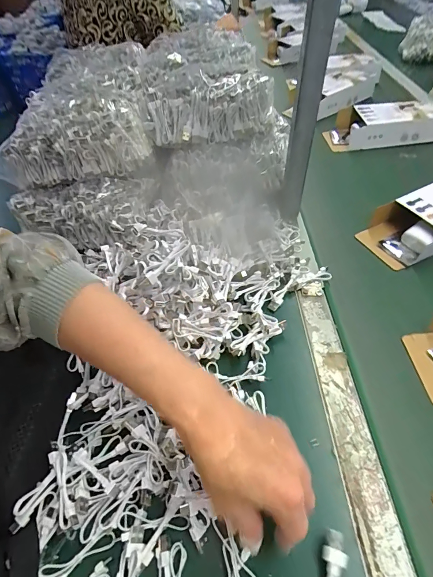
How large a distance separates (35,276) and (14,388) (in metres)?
0.19

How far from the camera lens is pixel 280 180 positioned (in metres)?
0.58

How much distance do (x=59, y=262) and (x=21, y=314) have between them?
49mm

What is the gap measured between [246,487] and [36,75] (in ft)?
8.68

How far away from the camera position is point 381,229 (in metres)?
0.55

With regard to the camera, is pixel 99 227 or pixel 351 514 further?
pixel 99 227

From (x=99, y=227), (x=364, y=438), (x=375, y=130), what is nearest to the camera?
(x=364, y=438)

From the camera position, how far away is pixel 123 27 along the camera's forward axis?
1.04 m

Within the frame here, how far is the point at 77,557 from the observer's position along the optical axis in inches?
11.48

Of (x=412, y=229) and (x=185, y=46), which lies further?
(x=185, y=46)

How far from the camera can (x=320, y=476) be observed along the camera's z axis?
0.32 metres

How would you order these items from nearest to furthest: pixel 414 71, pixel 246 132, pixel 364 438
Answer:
pixel 364 438 → pixel 246 132 → pixel 414 71

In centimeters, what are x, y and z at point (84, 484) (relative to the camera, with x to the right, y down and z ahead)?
(-12.8, 18.9, 31.6)

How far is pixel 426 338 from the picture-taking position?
421 mm

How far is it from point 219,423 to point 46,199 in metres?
0.45

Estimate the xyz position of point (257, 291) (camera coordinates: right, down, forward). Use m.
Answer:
(0.056, 0.004, 0.446)

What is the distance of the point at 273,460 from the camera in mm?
230

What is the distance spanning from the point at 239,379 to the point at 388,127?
0.65m

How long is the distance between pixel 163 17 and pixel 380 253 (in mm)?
1010

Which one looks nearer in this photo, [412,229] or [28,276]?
[28,276]

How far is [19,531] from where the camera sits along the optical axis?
0.967ft

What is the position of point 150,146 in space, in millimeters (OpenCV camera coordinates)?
(-109, -235, 542)

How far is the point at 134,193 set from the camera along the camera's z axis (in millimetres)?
518
